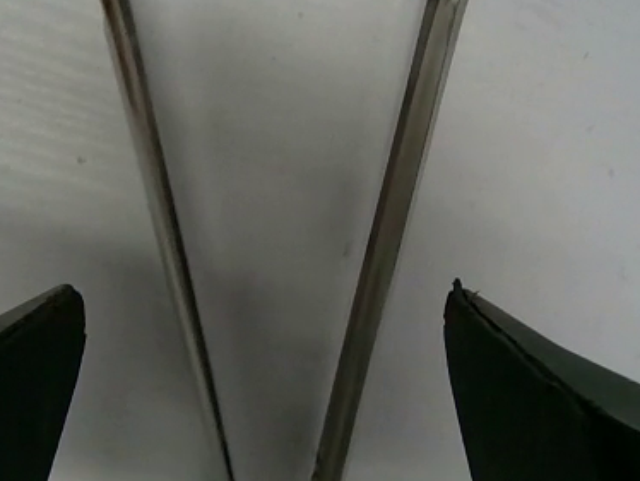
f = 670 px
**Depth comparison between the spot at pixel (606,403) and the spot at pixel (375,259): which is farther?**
the spot at pixel (375,259)

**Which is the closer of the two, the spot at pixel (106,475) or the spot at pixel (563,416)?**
the spot at pixel (563,416)

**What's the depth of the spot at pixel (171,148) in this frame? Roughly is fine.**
16 cm

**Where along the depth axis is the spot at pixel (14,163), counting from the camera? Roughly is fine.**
16 cm

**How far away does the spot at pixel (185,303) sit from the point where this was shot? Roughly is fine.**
18 cm

